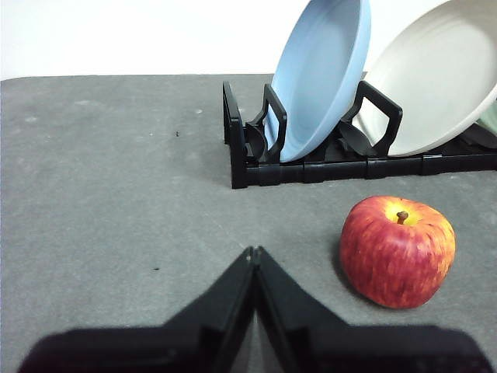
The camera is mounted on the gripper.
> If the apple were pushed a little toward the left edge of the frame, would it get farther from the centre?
no
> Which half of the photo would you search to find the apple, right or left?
right
